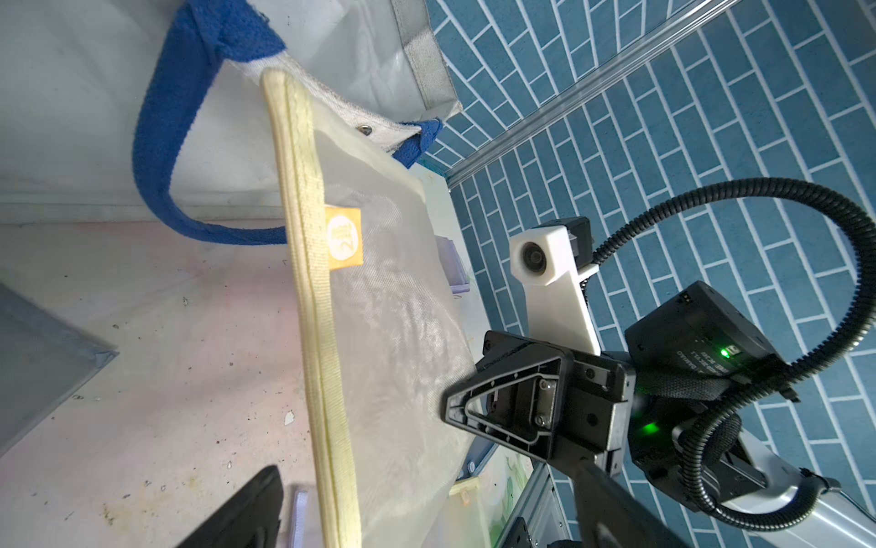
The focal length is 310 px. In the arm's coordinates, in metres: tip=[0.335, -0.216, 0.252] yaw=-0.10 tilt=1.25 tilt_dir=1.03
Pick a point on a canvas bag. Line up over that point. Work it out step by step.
Canvas bag: at (71, 118)
Going straight down, the gripper lands at: (166, 483)
Offset right in the image ~ -0.126 m
Offset up in the image ~ 0.138 m
Image right, in the arm's axes = (cos(yaw), sin(yaw)) = (cos(-0.10), sin(-0.10)) = (0.995, -0.100)
Image up, in the arm's axes = (-sin(yaw), cos(yaw)) = (0.100, 0.995)
Move = offset right * image right + offset up * image up = -0.126 * (0.995, -0.100) + 0.138 * (0.100, 0.995) = (-0.112, 0.150) m
Goal = tip + move = (0.335, -0.216) + (-0.112, 0.150) = (0.223, -0.066) m
Distance to move = sqrt((-0.112)**2 + 0.150**2) = 0.187 m
Lined up to begin with (within 0.02 m)? 0.187 >= 0.02, so no
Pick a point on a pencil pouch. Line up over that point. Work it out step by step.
Pencil pouch: at (389, 308)
Going straight down, the gripper lands at: (166, 483)
Offset right in the image ~ 0.002 m
Offset up in the image ~ 0.061 m
Image right, in the arm's axes = (cos(yaw), sin(yaw)) = (cos(-0.10), sin(-0.10)) = (0.995, -0.100)
Image up, in the arm's axes = (-sin(yaw), cos(yaw)) = (0.100, 0.995)
Move = offset right * image right + offset up * image up = 0.002 * (0.995, -0.100) + 0.061 * (0.100, 0.995) = (0.008, 0.060) m
Goal = tip + move = (0.335, -0.216) + (0.008, 0.060) = (0.343, -0.156) m
Distance to move = sqrt(0.008**2 + 0.060**2) = 0.061 m
Lined up to begin with (within 0.02 m)? 0.061 >= 0.02, so no
